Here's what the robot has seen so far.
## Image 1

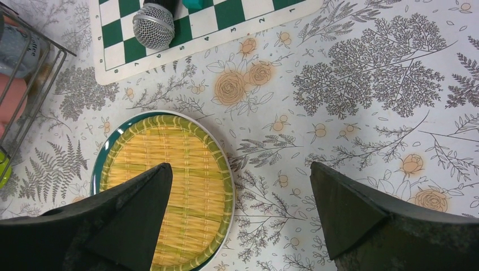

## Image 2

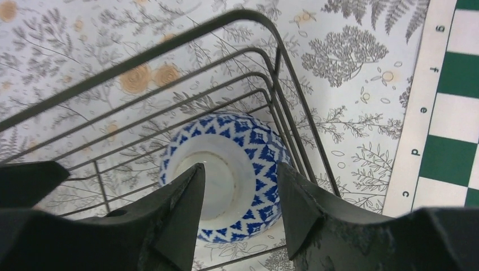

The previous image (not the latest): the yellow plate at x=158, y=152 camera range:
30 centimetres
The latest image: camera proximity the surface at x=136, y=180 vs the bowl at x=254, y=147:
the bowl at x=254, y=147
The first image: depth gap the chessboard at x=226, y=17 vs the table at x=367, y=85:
5 centimetres
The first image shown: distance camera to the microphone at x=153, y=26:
29 centimetres
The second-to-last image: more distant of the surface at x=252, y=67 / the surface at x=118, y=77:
the surface at x=118, y=77
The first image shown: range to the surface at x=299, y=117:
28 centimetres
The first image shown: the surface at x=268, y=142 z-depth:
29 centimetres
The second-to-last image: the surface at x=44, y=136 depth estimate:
40 centimetres
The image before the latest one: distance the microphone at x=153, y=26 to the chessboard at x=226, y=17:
9 centimetres
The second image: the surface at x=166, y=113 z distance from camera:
27 centimetres
